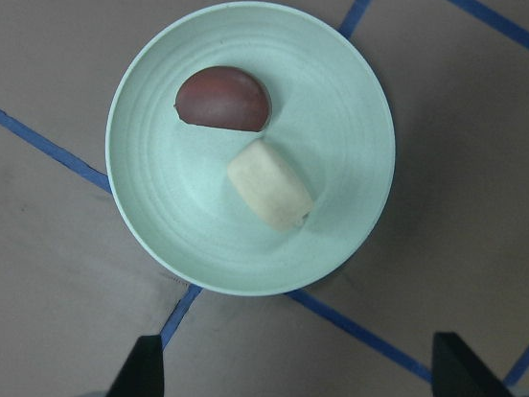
How far laterally do the gripper fingers have to travel to be aligned with the pale green plate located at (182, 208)?
Answer:
Left 71 millimetres
Given the gripper's current pointing direction, how far ahead of the fingertips is the pale green plate?
Answer:
176 millimetres
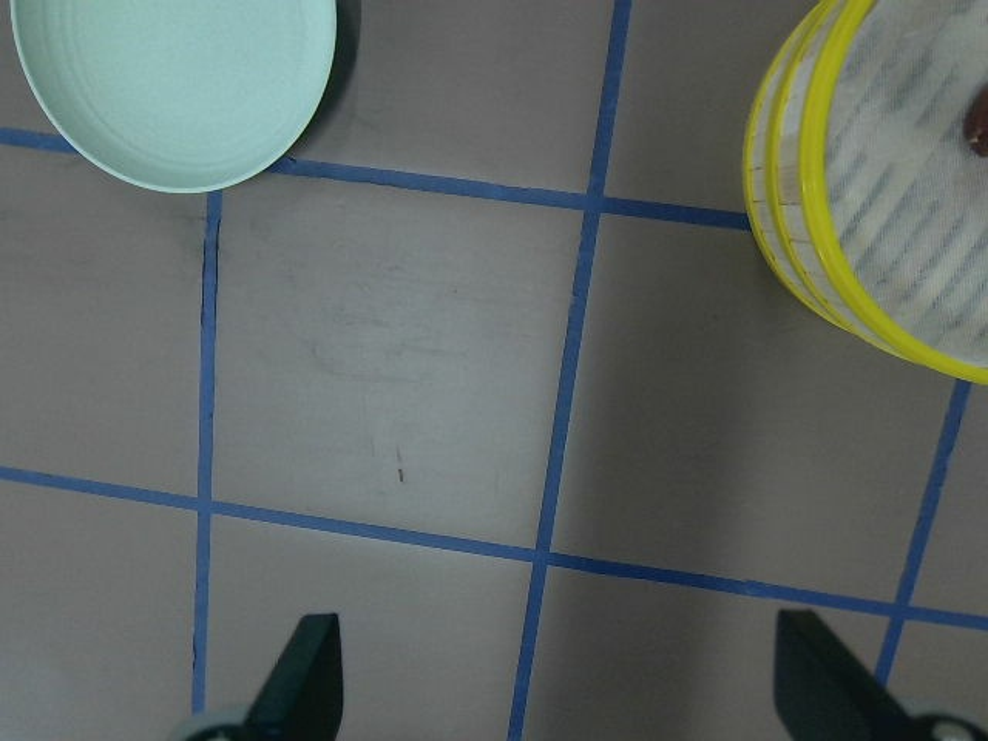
How far laterally do the gripper fingers have to travel to be aligned with the pale green plate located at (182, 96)?
Answer:
Left 210 millimetres
Given the gripper's current pointing direction, how far ahead of the fingertips is the pale green plate?
Answer:
307 millimetres
